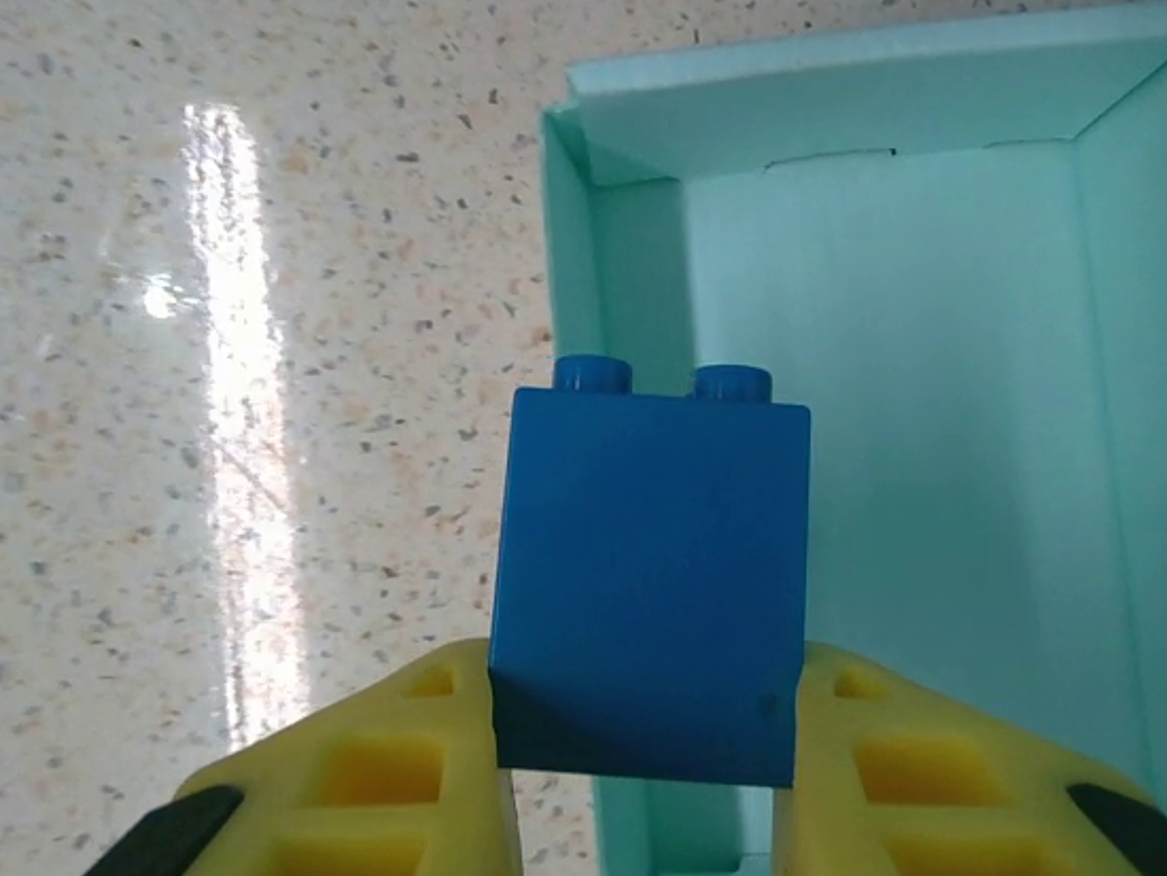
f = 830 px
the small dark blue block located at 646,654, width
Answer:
roughly 3.1cm
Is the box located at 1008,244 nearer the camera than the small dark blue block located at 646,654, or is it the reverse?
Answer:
The small dark blue block is nearer the lens.
